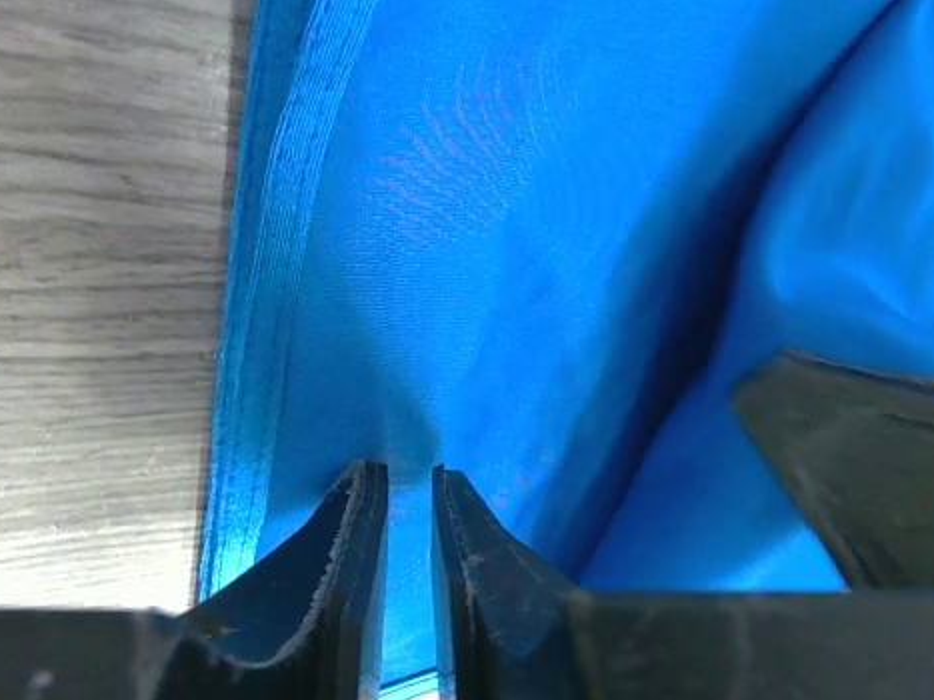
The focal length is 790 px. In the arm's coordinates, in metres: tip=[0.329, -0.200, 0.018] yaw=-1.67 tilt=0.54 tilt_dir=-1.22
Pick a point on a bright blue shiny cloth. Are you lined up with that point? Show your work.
Bright blue shiny cloth: at (591, 157)
Going straight down, the gripper lands at: (389, 462)
Error right in the image ≈ 0.039 m
Error up in the image ≈ 0.055 m
Image right, in the arm's axes = (cos(yaw), sin(yaw)) = (cos(-1.67), sin(-1.67)) = (-0.099, -0.995)
Image up, in the arm's axes = (-sin(yaw), cos(yaw)) = (0.995, -0.099)
Move = error right × image right + error up × image up = 0.039 × (-0.099, -0.995) + 0.055 × (0.995, -0.099) = (0.051, -0.044) m
Target = tip + move = (0.329, -0.200) + (0.051, -0.044) = (0.380, -0.244) m
Length of the move = √(0.051² + (-0.044)²) = 0.067 m
Lined up (within 0.02 m)? 0.067 ≥ 0.02, so no
